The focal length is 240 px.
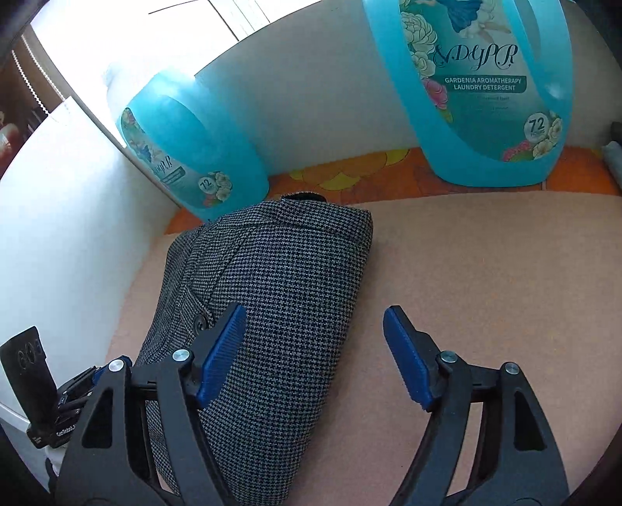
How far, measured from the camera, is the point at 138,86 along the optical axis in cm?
16.4

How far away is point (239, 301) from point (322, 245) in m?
0.062

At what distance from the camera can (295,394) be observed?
11.1cm

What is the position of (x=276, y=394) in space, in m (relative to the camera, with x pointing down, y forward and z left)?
(0.079, 0.110, 0.019)

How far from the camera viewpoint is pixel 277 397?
0.357ft

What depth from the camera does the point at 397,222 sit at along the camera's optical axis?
0.608 feet

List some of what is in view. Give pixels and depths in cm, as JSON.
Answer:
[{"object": "orange patterned strip", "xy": [369, 171], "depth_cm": 24.2}]

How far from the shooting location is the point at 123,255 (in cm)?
37.2

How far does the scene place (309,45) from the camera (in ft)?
0.535

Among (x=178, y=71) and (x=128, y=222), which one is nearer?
(x=178, y=71)

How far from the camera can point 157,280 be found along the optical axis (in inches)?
12.90

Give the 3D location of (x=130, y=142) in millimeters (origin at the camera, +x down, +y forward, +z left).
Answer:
(-135, 223, 236)

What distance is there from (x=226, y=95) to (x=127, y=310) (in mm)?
393

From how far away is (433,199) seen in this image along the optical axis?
0.181 meters

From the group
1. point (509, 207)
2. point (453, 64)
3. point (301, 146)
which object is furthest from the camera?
point (301, 146)

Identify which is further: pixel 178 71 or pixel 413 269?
pixel 178 71

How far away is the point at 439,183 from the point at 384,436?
0.666 ft

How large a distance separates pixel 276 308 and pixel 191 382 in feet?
0.244
